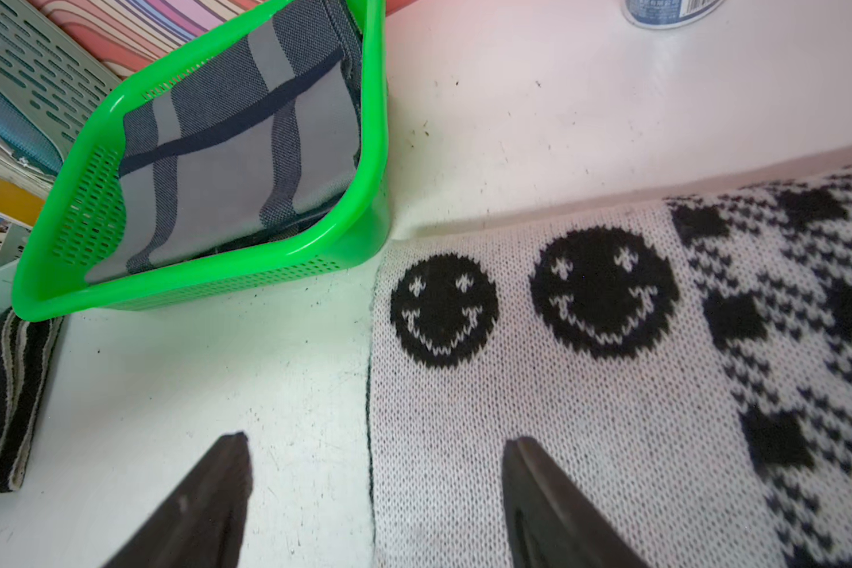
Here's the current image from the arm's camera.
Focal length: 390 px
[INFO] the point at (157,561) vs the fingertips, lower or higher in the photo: lower
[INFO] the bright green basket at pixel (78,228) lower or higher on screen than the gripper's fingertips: higher
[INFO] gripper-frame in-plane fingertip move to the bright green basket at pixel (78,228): left 12.6 in, down 3.2 in
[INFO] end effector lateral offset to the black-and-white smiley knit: right 5.5 in
